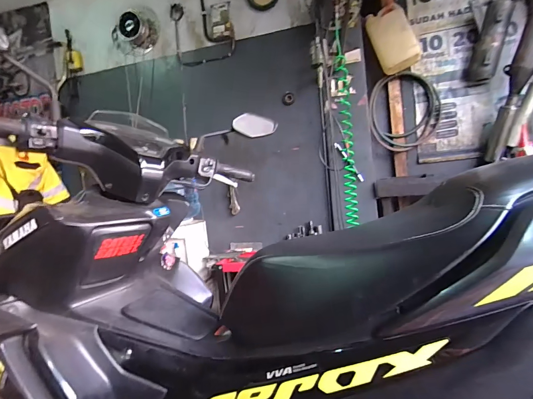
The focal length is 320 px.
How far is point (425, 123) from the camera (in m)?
1.583
